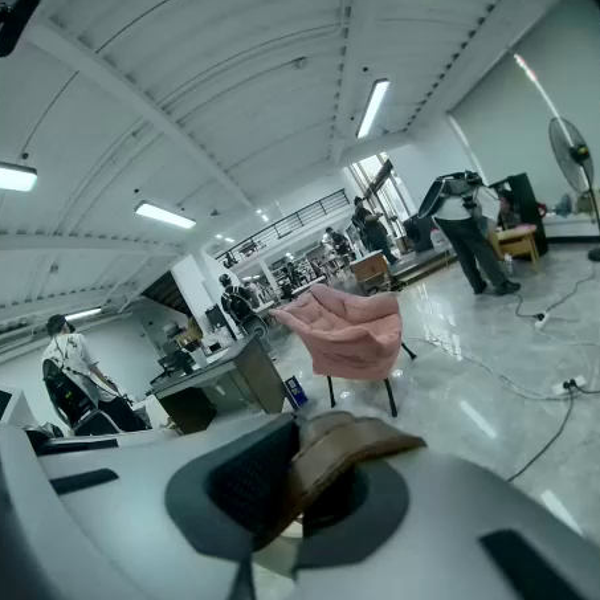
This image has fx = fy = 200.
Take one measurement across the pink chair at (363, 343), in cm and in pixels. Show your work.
True size ≈ 67.3 cm
Edges: (318, 373), (401, 318)
Size in pixels = √((401 − 318)² + (373 − 318)²) = 100 px
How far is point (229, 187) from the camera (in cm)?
265.0
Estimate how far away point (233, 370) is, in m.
1.104
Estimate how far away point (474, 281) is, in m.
1.641
